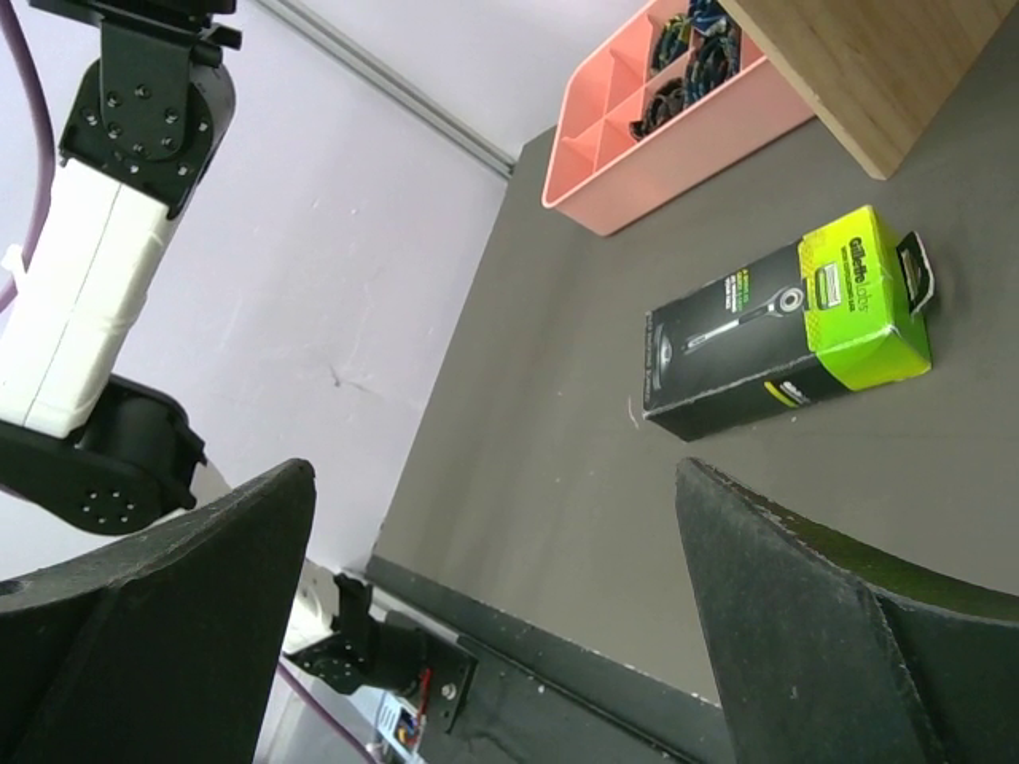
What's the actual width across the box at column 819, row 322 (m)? About 0.108m across.
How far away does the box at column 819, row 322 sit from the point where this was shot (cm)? Roughly 38.3cm.
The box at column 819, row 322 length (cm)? It measures roughly 19.6cm.
